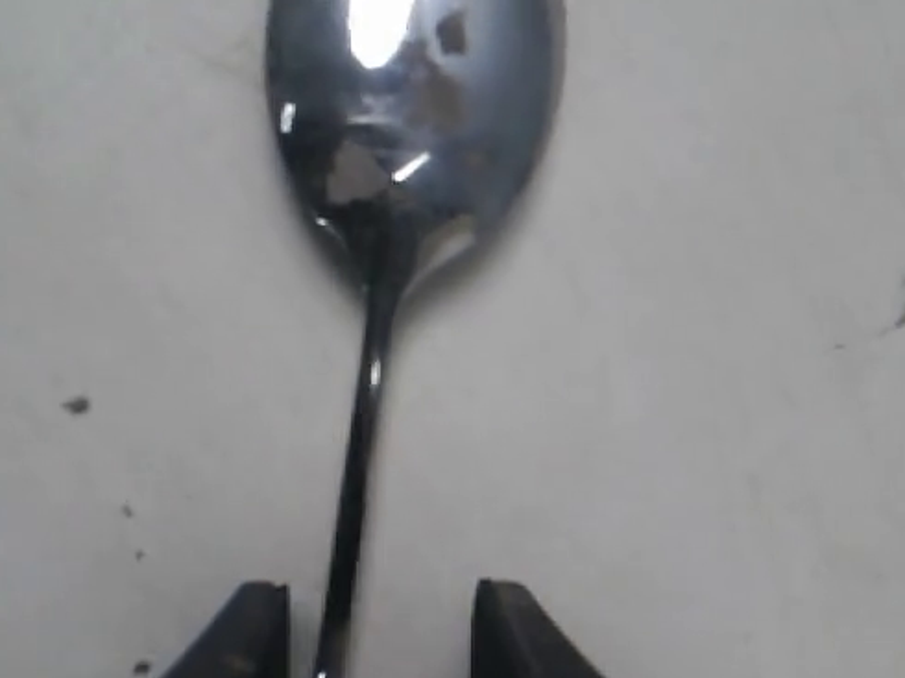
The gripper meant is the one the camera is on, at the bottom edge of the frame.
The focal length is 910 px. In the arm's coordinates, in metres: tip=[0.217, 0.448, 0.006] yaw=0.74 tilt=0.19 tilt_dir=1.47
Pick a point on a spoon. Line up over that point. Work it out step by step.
Spoon: pixel (410, 111)
Where the gripper would land: (368, 593)
Error right in the picture ≈ 0.003 m
Error up in the picture ≈ 0.067 m
Picture right, in the arm's axes = (cos(yaw), sin(yaw)) = (cos(0.74), sin(0.74)) = (0.738, 0.674)
Picture up, in the arm's axes = (-sin(yaw), cos(yaw)) = (-0.674, 0.738)
Move = error right · picture right + error up · picture up = 0.003 · (0.738, 0.674) + 0.067 · (-0.674, 0.738) = (-0.043, 0.051) m
Goal = tip + move = (0.217, 0.448) + (-0.043, 0.051) = (0.174, 0.499) m
Distance to move = √((-0.043)² + 0.051²) = 0.067 m
Lined up before the move (within 0.02 m)? 0.067 ≥ 0.02, so no
